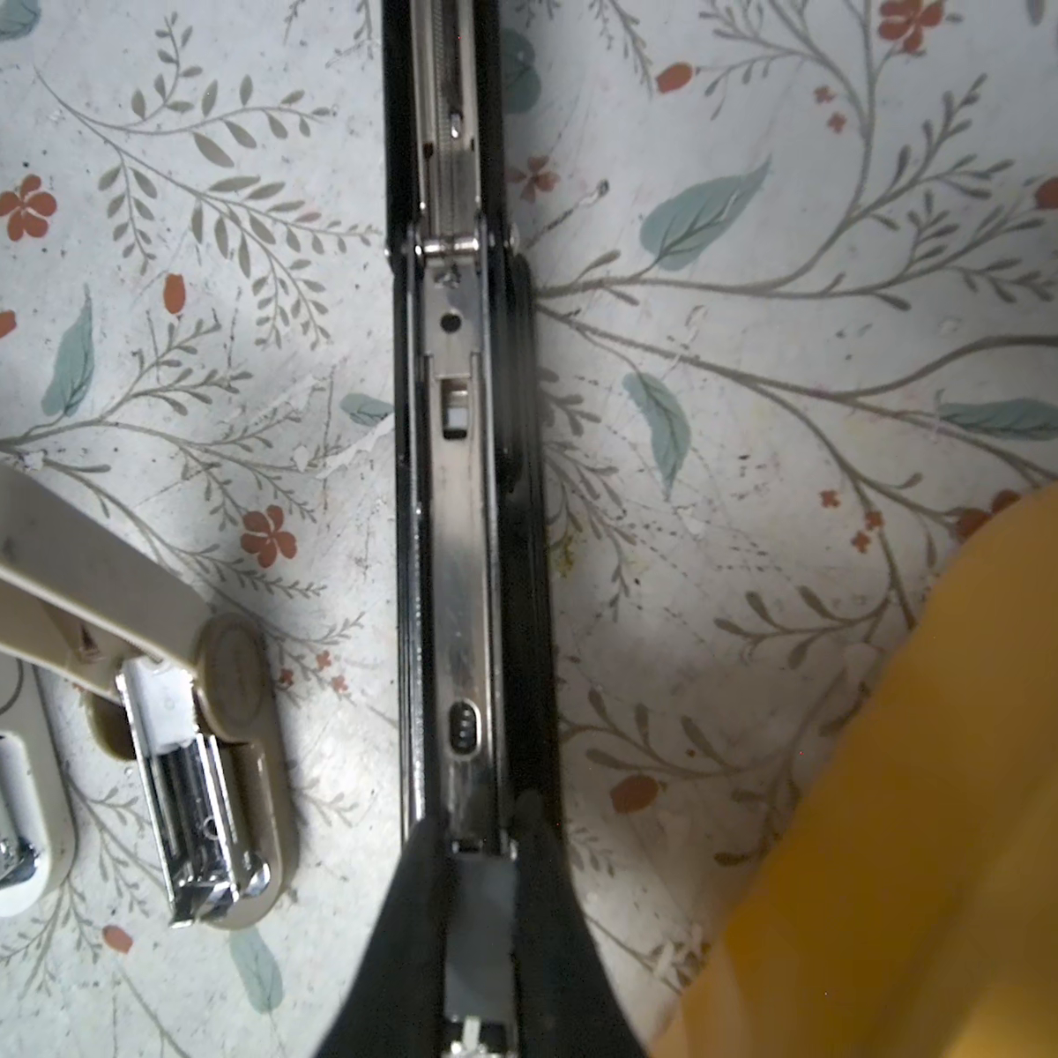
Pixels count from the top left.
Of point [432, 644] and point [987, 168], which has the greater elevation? point [432, 644]
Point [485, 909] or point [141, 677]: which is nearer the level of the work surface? point [141, 677]
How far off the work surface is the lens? 138 millimetres
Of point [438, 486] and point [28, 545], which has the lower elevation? point [438, 486]
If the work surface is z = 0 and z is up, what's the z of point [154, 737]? 19 millimetres
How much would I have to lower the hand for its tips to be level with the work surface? 43 millimetres
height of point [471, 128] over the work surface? 27 millimetres
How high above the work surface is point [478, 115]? 27 millimetres
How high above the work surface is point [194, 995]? 0 millimetres
